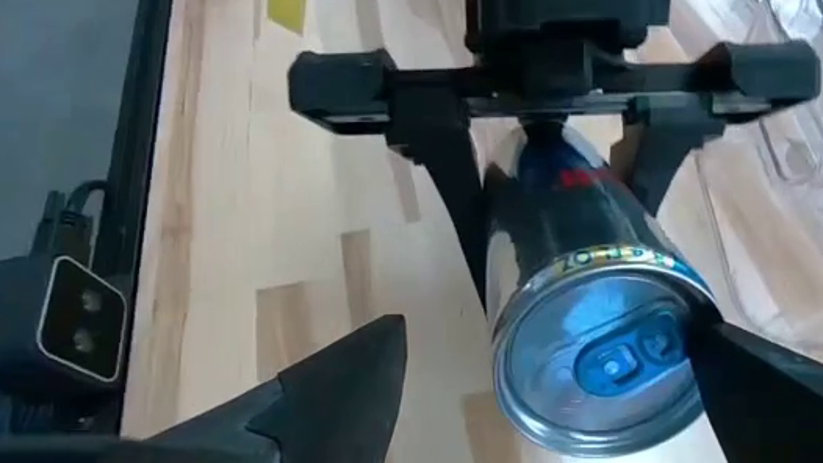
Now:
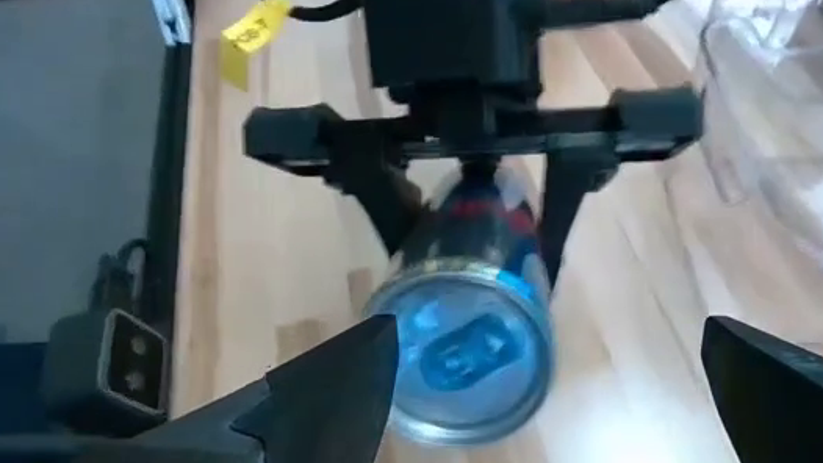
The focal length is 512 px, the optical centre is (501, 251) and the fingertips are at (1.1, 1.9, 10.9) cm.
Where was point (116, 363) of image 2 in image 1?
[57, 319]
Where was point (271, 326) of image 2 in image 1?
[251, 288]
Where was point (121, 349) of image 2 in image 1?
[66, 303]
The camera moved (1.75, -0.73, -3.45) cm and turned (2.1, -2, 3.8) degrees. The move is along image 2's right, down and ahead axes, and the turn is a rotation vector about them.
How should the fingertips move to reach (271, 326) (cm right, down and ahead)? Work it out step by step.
Match in image 1: (251, 288)
Lens distortion: small
Without the rotation = (251, 288) rotated by (-2.1, 2, -3.8) degrees = (275, 322)
Shift in x = 275 - 271 = 4 px, too small to triangulate
Estimated depth ≈ 29.1 cm
Right of the camera = (x - centre x) × depth / focal length = (271 - 501) × 29.1 / 512 = -13.1 cm
Down from the camera = (y - centre y) × depth / focal length = (326 - 251) × 29.1 / 512 = 4.3 cm
Offset = (right, down, depth) - fingertips = (-13.1, 4.3, 29.1) - (1.1, 1.9, 10.9) = (-14.2, 2.4, 18.2) cm
If I closed now, would that point be between the fingertips? no
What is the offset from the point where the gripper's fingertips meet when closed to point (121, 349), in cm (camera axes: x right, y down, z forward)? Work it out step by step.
Match in image 1: (66, 303)
Lens distortion: small
Without the rotation = (66, 303) rotated by (-2.1, 2, -3.8) degrees = (99, 348)
Shift in x = 99 - 121 = -22 px
Pixels from centre = 99 - 501 = -402 px
Depth = (focal length × move right - pixels from centre × move ahead) / shift = (512 × 1.75 - (-402) × (-3.45)) / (-22) = (896 - 1386.9) / (-22) = -490.9 / (-22) = 22.3 cm
Right of the camera ≈ -16.8 cm
Down from the camera ≈ 4.4 cm
Offset = (right, down, depth) - fingertips = (-16.8, 4.4, 22.3) - (1.1, 1.9, 10.9) = (-17.9, 2.5, 11.4) cm
If I closed now, would that point be between the fingertips? no
